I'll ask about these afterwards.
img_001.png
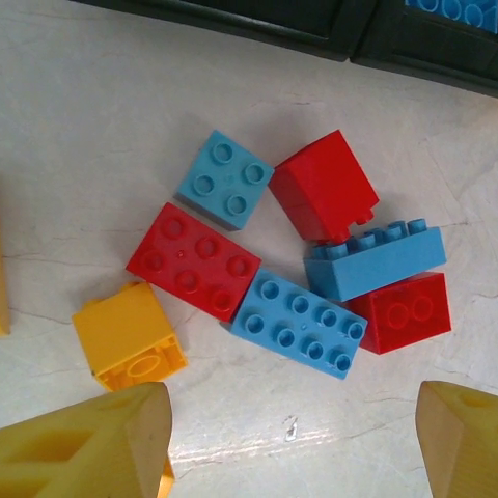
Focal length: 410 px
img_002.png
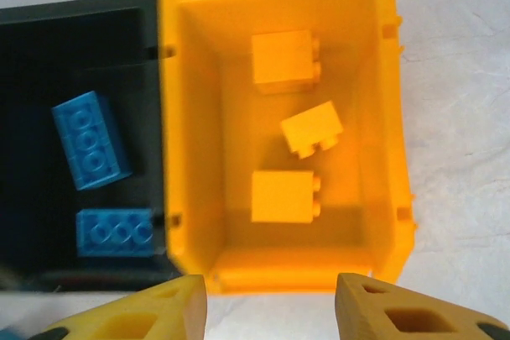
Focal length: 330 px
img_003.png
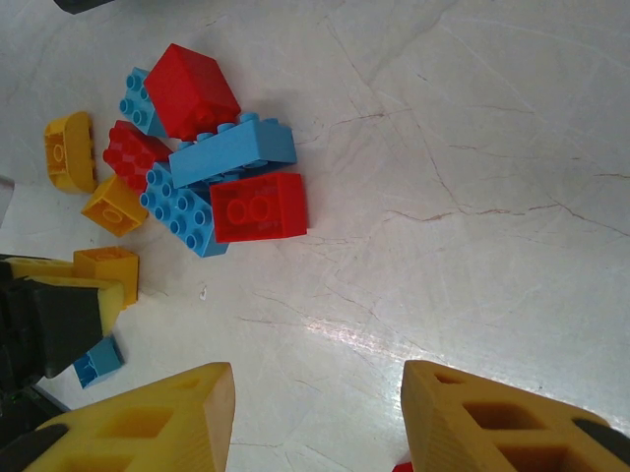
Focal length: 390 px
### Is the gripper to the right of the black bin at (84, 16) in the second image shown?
Yes

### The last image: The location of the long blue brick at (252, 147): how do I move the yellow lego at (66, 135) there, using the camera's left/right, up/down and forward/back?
Right: 15.7 cm, down: 3.5 cm and back: 10.7 cm

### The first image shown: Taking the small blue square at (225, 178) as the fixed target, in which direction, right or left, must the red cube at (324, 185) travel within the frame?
Left

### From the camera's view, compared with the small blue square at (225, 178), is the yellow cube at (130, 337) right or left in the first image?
Left

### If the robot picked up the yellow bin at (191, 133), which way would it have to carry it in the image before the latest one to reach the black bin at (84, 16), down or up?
Up

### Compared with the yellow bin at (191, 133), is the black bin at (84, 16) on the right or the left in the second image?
Left

